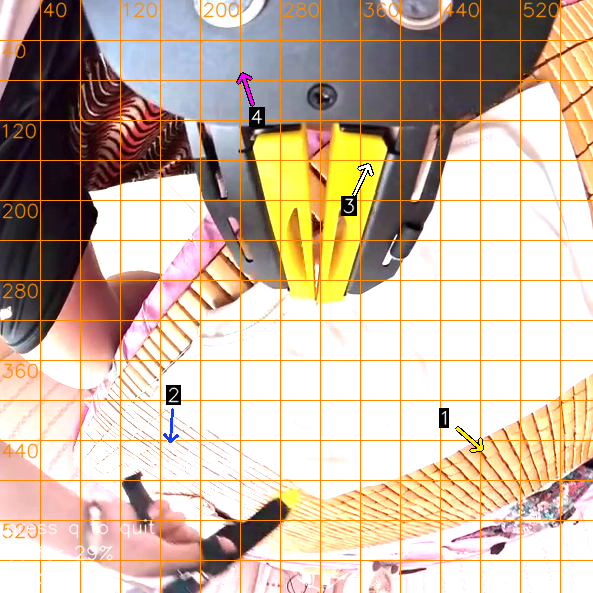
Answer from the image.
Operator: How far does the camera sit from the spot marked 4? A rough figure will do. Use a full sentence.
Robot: Seen from the camera, the spot marked 4 lies at a depth of 4 cm.
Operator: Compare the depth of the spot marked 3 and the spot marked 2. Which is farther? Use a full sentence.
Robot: Comparing the spot marked 2 and the spot marked 3, the more distant object is the spot marked 2.
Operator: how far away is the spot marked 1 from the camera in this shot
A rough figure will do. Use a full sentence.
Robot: The spot marked 1 has a depth from the camera of 33 cm.
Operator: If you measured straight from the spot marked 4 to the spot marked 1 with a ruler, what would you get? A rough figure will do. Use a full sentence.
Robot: The distance from the spot marked 4 to the spot marked 1 is 53 cm.
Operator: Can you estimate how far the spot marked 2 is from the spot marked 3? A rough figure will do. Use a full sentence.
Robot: The vector from the spot marked 3 to the spot marked 2 has a length of 53 cm.
